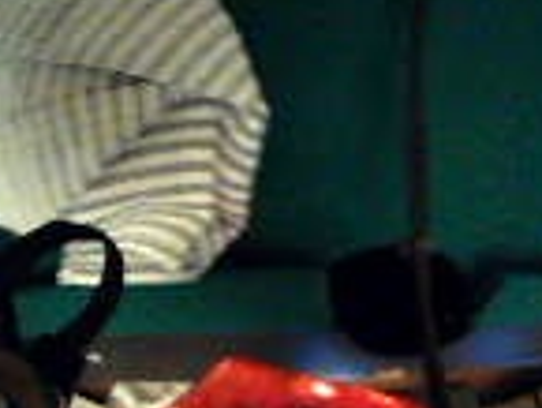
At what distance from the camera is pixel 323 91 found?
6.34 inches

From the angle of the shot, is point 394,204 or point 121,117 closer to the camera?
point 121,117

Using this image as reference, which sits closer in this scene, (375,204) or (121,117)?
(121,117)

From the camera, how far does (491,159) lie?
0.524 feet

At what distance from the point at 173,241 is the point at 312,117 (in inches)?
4.56

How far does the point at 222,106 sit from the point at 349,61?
7.0 cm

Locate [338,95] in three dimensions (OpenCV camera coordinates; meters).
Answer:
(0.035, -0.063, 0.161)

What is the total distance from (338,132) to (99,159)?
13.3 centimetres

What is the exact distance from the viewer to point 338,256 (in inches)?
8.60

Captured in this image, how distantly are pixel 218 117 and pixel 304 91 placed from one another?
0.160 feet

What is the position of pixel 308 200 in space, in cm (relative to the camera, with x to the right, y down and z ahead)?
(2.5, -0.3, 19.8)

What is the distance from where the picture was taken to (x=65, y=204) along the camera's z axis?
154mm

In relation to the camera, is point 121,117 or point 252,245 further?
point 252,245

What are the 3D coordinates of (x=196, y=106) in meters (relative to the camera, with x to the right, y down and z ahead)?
(-0.038, -0.052, 0.150)

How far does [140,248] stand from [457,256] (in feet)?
0.807

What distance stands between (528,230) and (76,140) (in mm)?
310

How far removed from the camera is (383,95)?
15.6 centimetres

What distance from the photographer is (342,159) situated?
0.180 m

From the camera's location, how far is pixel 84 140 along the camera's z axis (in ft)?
0.452

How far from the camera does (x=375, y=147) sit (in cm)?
17.3

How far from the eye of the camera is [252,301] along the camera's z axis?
0.203 metres
